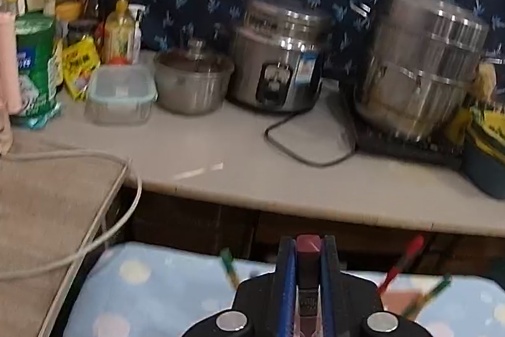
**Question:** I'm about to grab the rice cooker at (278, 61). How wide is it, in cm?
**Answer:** 21.8 centimetres.

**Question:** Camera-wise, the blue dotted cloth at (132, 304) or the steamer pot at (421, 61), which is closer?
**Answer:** The blue dotted cloth.

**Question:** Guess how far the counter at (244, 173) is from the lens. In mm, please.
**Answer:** 697 millimetres.

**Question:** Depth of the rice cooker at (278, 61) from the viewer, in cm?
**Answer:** 84.1 centimetres.

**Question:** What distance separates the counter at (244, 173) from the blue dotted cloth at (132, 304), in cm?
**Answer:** 32.6 centimetres.

